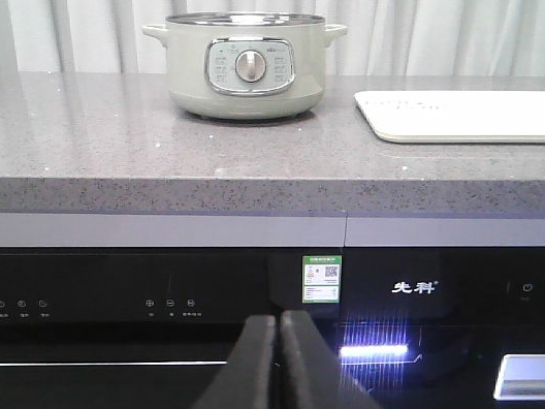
Quick one: is the round dial under 6 cm wide? True or false?

true

